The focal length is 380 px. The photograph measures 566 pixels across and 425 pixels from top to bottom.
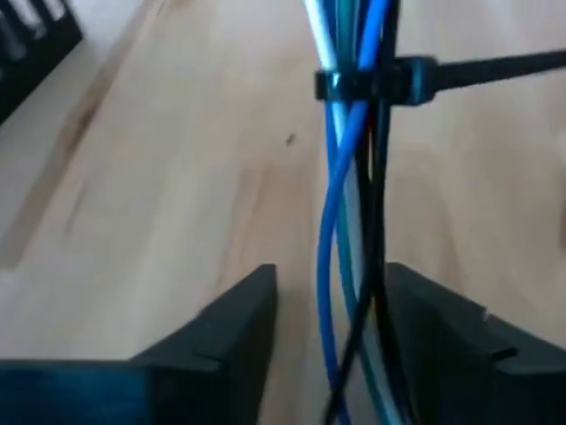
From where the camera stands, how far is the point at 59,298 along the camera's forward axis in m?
0.111

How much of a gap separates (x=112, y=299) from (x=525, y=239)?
125mm

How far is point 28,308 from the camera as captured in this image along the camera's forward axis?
10.9cm

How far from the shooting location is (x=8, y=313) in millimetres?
109

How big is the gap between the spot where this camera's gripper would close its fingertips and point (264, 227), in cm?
2.7

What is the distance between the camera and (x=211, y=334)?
0.065 meters

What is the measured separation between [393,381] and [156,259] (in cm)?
7.5

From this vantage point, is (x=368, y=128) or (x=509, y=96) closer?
(x=368, y=128)

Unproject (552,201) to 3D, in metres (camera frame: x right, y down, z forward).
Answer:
(0.089, -0.004, 0.123)

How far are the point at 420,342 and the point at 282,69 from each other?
12.5 centimetres

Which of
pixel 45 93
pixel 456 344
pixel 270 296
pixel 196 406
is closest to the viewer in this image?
pixel 196 406

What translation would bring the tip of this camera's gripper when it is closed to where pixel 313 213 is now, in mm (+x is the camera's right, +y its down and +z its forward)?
(-3, -20, 15)

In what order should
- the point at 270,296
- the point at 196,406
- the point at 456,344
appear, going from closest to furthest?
the point at 196,406 → the point at 456,344 → the point at 270,296

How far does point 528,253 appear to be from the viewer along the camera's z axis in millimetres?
113

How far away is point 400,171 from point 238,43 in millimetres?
96

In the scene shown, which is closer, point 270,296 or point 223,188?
point 270,296

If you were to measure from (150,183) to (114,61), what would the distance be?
0.236ft

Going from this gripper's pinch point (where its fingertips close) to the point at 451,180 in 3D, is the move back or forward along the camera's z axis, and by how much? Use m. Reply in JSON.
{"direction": "forward", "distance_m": 0.020}

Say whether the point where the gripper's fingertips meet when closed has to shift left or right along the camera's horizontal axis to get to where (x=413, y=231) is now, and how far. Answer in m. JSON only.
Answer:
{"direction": "right", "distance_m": 0.028}

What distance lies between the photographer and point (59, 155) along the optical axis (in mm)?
140

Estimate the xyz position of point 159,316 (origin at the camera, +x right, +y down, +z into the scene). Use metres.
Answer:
(-0.034, 0.029, 0.107)

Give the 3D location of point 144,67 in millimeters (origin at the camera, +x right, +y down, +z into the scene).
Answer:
(-59, -62, 166)

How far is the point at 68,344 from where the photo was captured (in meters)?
0.104

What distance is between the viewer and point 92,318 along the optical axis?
0.108 m

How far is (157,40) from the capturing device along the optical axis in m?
0.176

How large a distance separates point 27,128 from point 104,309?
0.086m
